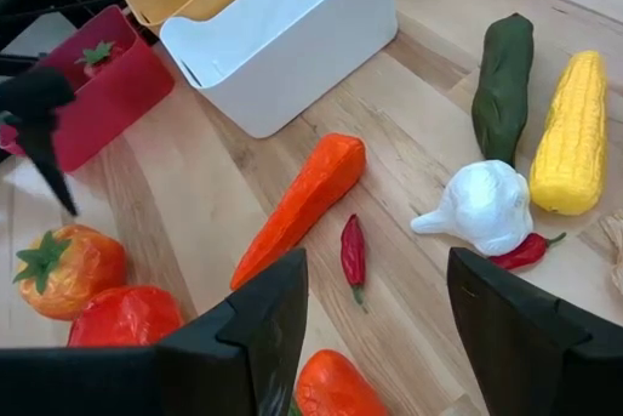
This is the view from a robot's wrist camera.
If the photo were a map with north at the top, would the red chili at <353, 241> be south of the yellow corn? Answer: yes
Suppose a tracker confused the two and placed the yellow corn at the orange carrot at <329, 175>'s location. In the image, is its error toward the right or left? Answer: left
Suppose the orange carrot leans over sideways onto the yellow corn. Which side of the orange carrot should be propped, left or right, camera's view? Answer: right
